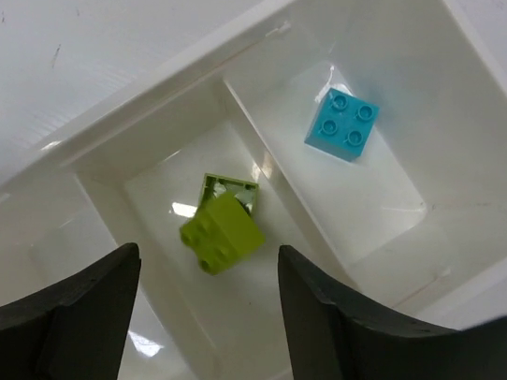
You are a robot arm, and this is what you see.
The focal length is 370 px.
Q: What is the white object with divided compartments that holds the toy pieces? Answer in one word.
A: Box
Q: Relative to my fingertips, how far to the side is the cyan brick at (343, 124)? Roughly is fine.
A: 0.08m to the right
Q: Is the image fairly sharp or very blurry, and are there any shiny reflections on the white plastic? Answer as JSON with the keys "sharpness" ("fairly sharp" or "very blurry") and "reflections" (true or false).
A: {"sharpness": "fairly sharp", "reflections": true}
Q: The cyan brick at (343, 124) — depth? Roughly is fine.
A: 0.21m
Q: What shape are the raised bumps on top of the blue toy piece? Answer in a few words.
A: Small and round
